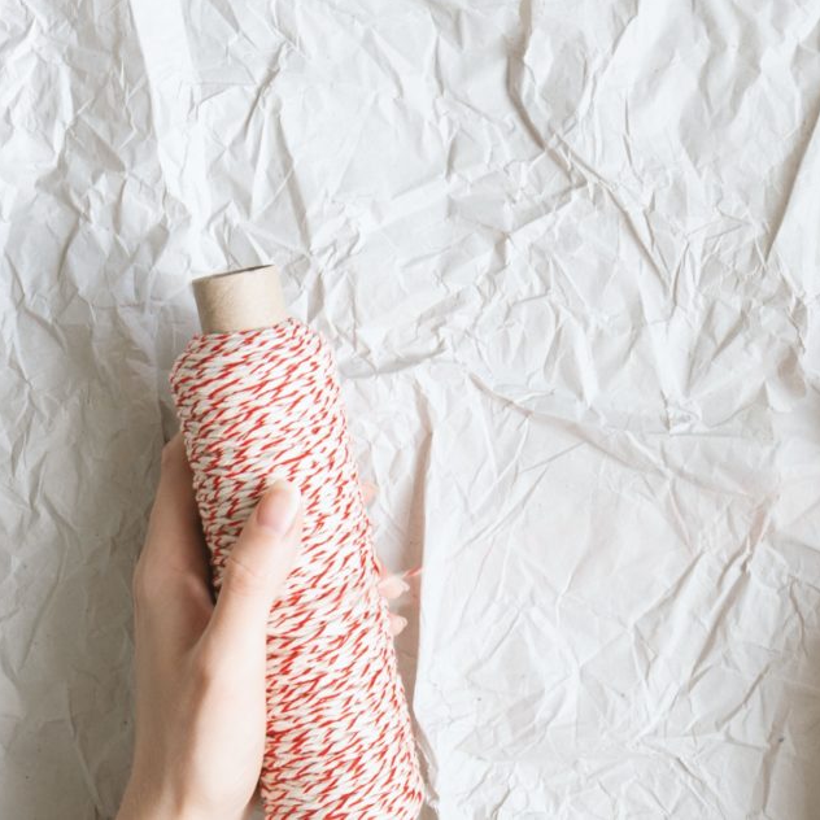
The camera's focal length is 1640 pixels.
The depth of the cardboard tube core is 25.4 in.
